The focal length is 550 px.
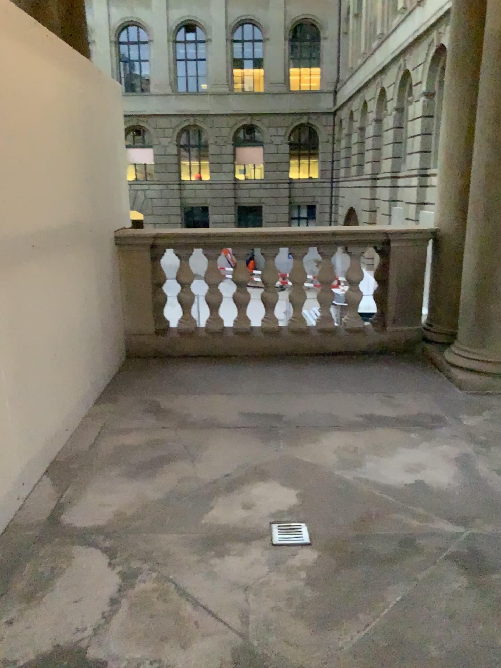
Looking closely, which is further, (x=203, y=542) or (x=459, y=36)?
(x=459, y=36)

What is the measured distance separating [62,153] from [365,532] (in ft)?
8.01

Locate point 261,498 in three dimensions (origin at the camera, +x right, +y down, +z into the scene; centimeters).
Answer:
(5, 74, 239)

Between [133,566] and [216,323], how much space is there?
266 centimetres

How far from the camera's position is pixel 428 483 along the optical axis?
2.51m

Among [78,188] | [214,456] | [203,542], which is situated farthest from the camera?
[78,188]

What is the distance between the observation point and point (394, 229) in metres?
4.20

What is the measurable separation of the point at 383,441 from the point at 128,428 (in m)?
1.39

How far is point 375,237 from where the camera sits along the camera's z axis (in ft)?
13.9

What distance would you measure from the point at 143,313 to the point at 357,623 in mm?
3114

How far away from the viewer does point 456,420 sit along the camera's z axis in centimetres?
317

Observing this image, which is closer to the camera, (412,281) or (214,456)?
(214,456)

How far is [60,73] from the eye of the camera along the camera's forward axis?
303 cm

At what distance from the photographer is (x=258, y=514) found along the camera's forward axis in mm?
2279

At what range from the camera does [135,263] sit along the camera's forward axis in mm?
4281

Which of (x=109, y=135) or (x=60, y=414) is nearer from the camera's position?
(x=60, y=414)

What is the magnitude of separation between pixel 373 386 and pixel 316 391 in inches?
16.0

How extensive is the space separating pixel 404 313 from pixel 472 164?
1.19 meters

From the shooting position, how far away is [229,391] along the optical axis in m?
3.61

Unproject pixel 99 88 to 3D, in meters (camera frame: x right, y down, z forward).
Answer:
(-1.03, -1.63, 3.80)

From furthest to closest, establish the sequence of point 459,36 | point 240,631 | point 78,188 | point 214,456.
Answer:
point 459,36 > point 78,188 > point 214,456 > point 240,631

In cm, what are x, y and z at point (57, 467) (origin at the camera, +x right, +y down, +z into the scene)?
(-91, 67, 263)

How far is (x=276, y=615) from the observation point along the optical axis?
1732 mm
